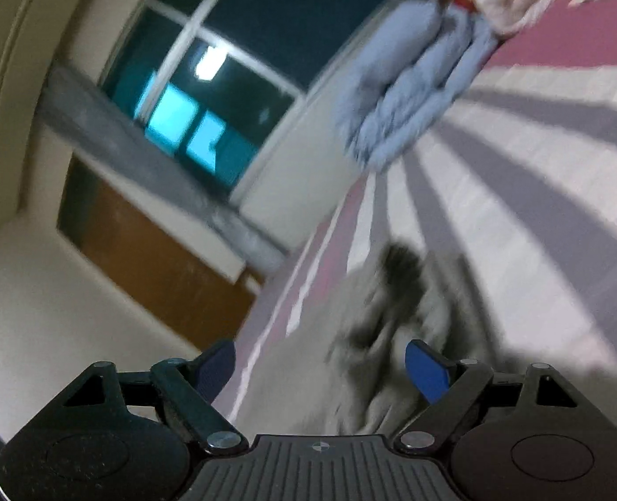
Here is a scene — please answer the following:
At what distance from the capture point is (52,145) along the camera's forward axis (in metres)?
1.99

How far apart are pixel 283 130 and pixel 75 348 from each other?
210.5cm

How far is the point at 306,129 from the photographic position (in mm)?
1720

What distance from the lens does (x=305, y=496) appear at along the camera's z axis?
0.04 metres

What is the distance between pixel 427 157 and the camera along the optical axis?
0.57 meters

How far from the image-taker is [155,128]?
1.91 m

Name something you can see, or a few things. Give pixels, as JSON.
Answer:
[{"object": "grey pants", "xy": [365, 344]}]

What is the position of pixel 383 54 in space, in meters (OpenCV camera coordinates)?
(0.181, -0.494, 0.705)

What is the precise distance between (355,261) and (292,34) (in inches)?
62.32

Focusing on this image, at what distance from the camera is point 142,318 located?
248.9cm

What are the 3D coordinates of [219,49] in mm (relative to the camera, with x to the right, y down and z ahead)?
(-535, -1195, 1637)

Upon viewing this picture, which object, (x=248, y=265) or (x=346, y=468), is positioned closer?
(x=346, y=468)

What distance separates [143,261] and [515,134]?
244.7 cm

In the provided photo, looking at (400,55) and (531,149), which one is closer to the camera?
(531,149)

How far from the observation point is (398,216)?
52.5 cm

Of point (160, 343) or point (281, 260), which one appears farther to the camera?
point (160, 343)

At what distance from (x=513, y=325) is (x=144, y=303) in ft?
8.93

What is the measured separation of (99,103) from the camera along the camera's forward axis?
1741mm
